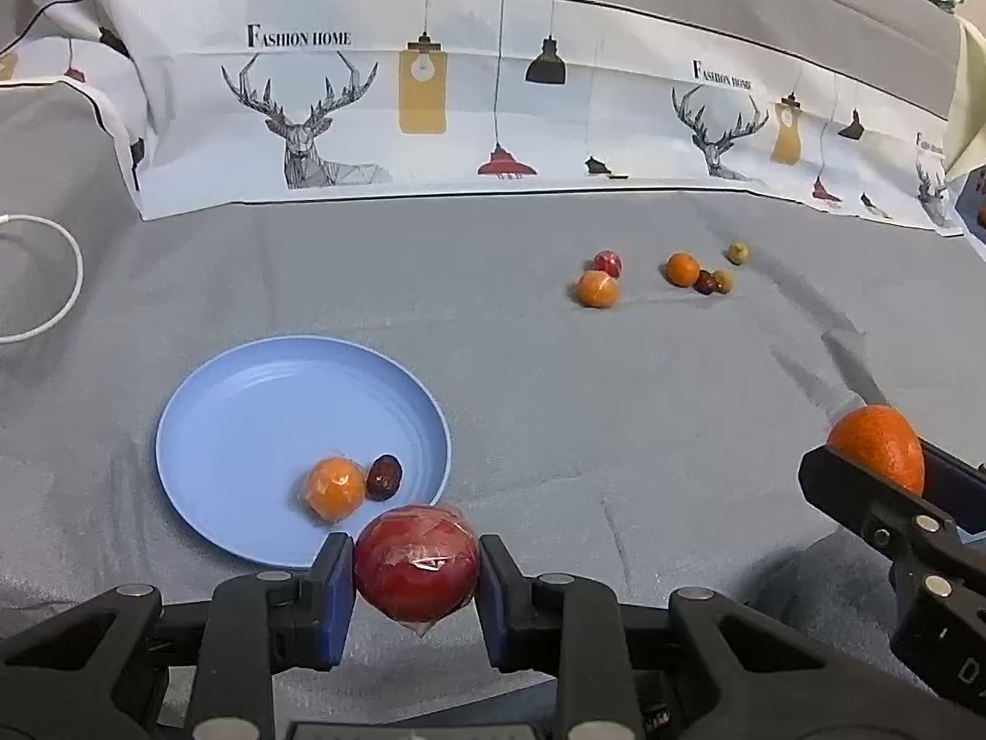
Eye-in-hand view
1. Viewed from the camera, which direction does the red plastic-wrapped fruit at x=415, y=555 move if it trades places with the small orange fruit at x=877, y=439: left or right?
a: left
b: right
b
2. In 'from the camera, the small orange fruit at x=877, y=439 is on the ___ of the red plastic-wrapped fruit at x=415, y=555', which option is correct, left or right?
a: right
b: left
a
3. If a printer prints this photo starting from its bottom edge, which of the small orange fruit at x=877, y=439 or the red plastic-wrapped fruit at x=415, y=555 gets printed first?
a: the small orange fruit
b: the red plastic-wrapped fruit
b
